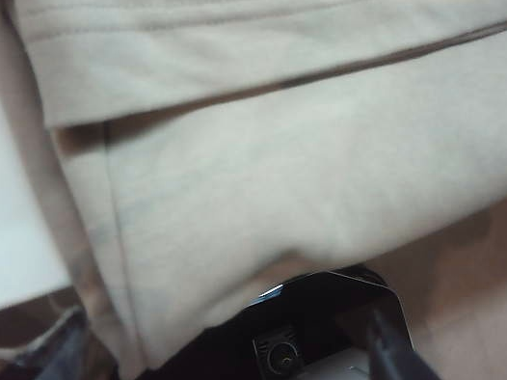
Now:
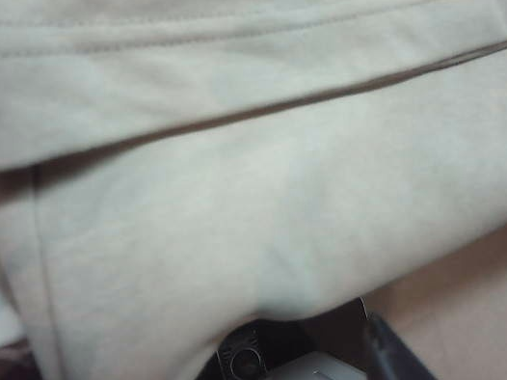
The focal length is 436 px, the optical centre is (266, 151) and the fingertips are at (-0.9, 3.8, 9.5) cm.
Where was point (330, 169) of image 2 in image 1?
[357, 133]
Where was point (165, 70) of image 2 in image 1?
[210, 46]
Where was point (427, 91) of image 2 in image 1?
[449, 63]
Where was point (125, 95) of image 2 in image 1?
[178, 67]
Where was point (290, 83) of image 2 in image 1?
[319, 56]
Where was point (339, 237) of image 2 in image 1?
[368, 194]
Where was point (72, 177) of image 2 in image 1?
[136, 136]
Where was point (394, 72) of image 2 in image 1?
[416, 46]
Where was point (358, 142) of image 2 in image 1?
[383, 110]
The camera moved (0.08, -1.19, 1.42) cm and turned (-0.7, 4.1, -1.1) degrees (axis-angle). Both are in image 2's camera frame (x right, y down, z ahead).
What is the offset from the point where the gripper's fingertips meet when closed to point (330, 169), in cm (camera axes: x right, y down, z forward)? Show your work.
Same point in image 1: (357, 133)
Lens distortion: small
Corrected for the turn = (357, 133) rotated by (0.7, -4.1, 1.1) degrees = (325, 129)
Parallax in y = 129 - 169 = -40 px
Pixels from centre = 129 - 151 = -22 px
Depth = (focal length * move down - pixels from centre * move ahead) / parallax = (436 * (-1.19) - (-22) * 1.42) / (-40) = (-518.84 - (-31.24)) / (-40) = -487.6 / (-40) = 12.2 cm
Right of the camera = (x - centre x) * depth / focal length = (330 - 266) * 12.2 / 436 = 1.8 cm
Down from the camera = (y - centre y) * depth / focal length = (169 - 151) * 12.2 / 436 = 0.5 cm
Offset = (right, down, depth) - fingertips = (1.8, 0.5, 12.2) - (-0.9, 3.8, 9.5) = (2.7, -3.3, 2.7) cm
Between the fingers? no
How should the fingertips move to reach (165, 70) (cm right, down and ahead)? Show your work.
Same point in image 1: (210, 46)
Lens distortion: small
Corrected for the turn = (210, 46) rotated by (0.7, -4.1, 1.1) degrees = (180, 38)
Parallax in y = 38 - 70 = -32 px
Pixels from centre = 38 - 151 = -113 px
Depth = (focal length * move down - pixels from centre * move ahead) / parallax = (436 * (-1.19) - (-113) * 1.42) / (-32) = (-518.84 - (-160.46)) / (-32) = -358.38 / (-32) = 11.2 cm
Right of the camera = (x - centre x) * depth / focal length = (165 - 266) * 11.2 / 436 = -2.6 cm
Down from the camera = (y - centre y) * depth / focal length = (70 - 151) * 11.2 / 436 = -2.1 cm
Offset = (right, down, depth) - fingertips = (-2.6, -2.1, 11.2) - (-0.9, 3.8, 9.5) = (-1.7, -5.9, 1.7) cm
Between the fingers? no
